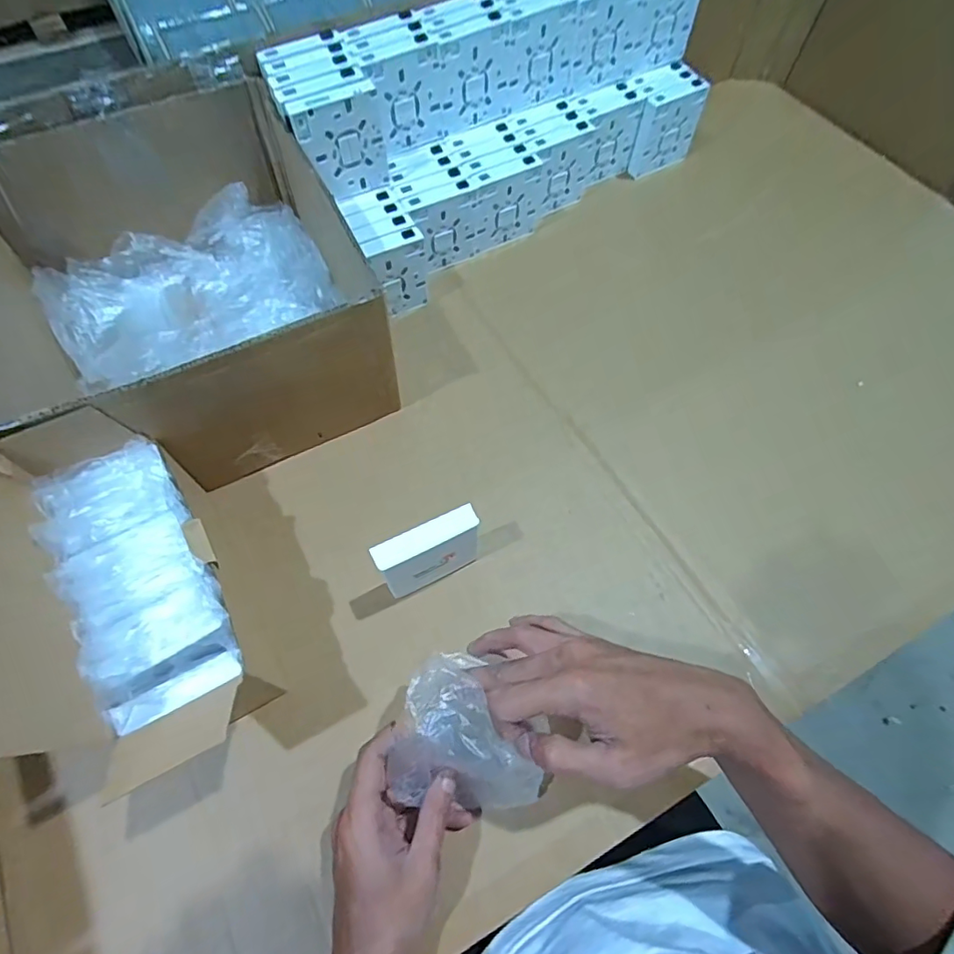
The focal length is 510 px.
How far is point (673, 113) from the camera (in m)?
0.64
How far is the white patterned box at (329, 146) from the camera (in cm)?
51.4
